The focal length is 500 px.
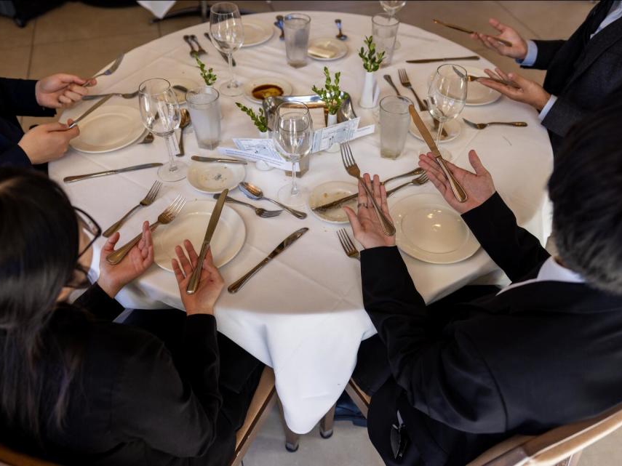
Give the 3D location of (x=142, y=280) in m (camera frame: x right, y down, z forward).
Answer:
(-0.36, 0.10, 1.07)

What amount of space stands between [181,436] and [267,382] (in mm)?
355

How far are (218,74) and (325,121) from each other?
1.54ft

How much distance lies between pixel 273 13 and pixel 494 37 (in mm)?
849

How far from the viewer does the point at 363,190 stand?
1.16m

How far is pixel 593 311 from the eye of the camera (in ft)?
2.49

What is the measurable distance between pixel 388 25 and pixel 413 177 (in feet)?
2.07

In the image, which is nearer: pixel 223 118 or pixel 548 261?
pixel 548 261

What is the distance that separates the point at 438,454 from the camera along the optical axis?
1044 mm

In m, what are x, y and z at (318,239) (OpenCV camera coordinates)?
(0.02, 0.01, 1.14)

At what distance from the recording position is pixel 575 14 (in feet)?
12.6

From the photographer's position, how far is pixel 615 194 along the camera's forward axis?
64 cm

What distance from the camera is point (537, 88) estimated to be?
1.48m

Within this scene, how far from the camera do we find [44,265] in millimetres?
685

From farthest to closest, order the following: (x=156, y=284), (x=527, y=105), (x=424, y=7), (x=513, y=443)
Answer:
(x=424, y=7), (x=527, y=105), (x=156, y=284), (x=513, y=443)

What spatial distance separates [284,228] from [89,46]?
2.92 metres

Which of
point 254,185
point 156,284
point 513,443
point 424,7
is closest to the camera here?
point 513,443

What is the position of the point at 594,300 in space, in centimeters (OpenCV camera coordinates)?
(43, 10, 76)

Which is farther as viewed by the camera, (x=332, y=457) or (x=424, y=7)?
(x=424, y=7)

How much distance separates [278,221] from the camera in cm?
118

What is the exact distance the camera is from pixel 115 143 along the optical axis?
137cm

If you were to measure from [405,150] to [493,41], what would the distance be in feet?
2.28

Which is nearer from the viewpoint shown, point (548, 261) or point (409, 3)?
point (548, 261)
